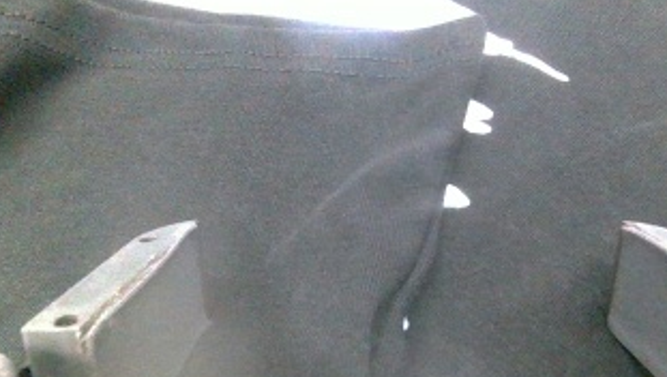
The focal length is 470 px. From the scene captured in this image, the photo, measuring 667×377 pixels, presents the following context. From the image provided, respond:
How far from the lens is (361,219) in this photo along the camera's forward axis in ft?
0.35

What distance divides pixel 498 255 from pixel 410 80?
0.184 ft

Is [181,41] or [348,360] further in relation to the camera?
[181,41]

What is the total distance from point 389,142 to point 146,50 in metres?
0.08

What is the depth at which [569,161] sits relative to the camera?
0.11m

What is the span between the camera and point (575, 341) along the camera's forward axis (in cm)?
8.8

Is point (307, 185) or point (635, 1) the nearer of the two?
point (307, 185)

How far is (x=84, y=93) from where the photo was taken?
13.1 centimetres

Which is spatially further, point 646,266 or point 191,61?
point 191,61

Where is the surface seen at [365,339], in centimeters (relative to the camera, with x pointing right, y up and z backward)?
(0.6, -3.0, -9.1)

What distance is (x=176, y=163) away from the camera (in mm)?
119

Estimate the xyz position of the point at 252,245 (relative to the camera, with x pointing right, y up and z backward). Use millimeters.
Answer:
(-17, -12, -101)

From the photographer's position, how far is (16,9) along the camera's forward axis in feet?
0.41

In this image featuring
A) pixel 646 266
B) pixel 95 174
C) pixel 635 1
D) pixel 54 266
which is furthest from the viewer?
pixel 635 1

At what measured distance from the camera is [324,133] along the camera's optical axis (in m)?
0.12

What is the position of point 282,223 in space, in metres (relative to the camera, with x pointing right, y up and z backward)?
(-0.012, -0.008, -0.108)

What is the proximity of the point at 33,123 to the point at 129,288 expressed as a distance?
3.20 inches

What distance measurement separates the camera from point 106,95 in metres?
0.13

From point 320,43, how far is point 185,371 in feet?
0.32

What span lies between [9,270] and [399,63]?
10.7 centimetres

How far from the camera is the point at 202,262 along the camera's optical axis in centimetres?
9.4

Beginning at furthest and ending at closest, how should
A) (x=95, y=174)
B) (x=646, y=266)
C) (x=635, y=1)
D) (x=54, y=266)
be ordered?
(x=635, y=1) → (x=95, y=174) → (x=54, y=266) → (x=646, y=266)
